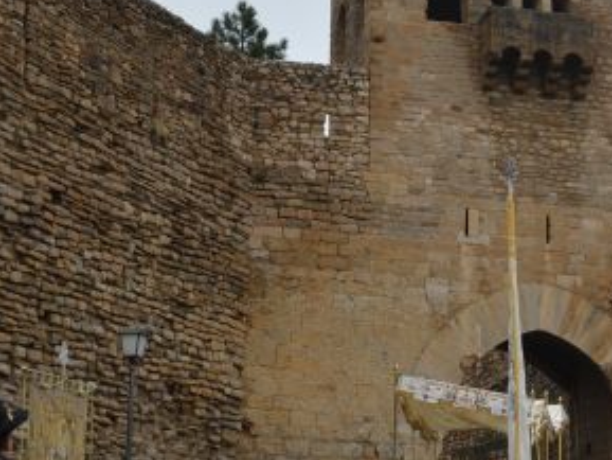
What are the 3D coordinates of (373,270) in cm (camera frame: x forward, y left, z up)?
(2252, -96, -57)

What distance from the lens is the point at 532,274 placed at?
908 inches

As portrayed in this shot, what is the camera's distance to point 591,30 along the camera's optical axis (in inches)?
941

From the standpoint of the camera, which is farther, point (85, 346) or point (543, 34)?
point (543, 34)

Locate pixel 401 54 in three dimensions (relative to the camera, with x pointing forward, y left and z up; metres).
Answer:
(23.48, -1.40, 2.58)

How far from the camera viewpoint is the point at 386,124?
909 inches

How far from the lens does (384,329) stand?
22333mm

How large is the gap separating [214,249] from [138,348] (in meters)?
6.97

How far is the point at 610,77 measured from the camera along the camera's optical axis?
24.2 m

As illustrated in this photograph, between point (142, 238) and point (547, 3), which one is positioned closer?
point (142, 238)

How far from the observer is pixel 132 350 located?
14543 mm

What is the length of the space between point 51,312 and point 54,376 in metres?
0.77

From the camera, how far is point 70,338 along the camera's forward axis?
1865 cm

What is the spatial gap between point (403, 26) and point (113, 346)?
7149 mm

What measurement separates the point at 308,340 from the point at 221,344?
1358 mm

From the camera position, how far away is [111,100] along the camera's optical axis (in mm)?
20126

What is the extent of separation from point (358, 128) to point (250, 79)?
169 cm

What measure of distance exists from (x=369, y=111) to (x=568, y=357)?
15.9 feet

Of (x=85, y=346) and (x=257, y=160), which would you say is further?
(x=257, y=160)

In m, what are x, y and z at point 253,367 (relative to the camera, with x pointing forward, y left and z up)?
(21.82, 0.72, -1.88)

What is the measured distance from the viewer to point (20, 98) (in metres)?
18.5
